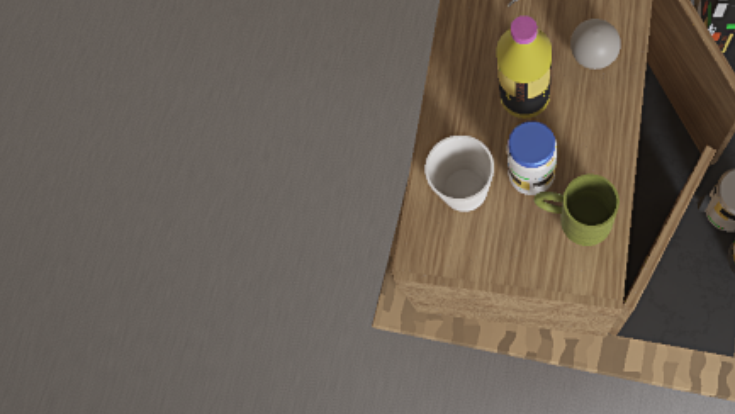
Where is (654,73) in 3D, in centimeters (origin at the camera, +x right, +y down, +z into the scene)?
(46.8, -21.7, 152.5)

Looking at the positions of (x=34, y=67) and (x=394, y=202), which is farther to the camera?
(x=34, y=67)

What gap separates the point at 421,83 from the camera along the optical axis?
8.293 feet

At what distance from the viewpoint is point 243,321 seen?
2442mm

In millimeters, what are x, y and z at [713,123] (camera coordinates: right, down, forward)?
(506, -121, 1356)

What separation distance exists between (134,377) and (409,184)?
1402 millimetres

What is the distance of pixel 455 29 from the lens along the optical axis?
1.307m

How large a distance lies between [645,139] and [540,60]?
470 millimetres

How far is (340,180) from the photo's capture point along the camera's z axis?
2.495 meters

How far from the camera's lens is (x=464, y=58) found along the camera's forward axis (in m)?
1.294

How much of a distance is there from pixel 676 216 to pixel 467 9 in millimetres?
403

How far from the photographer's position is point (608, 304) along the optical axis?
46.45 inches

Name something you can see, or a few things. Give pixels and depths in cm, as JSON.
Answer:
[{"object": "ball", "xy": [594, 43], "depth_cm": 120.3}, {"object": "mug", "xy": [586, 207], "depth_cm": 121.1}]

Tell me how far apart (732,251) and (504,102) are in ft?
1.484

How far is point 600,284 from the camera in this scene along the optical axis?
3.898 ft

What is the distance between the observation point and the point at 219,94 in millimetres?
2610
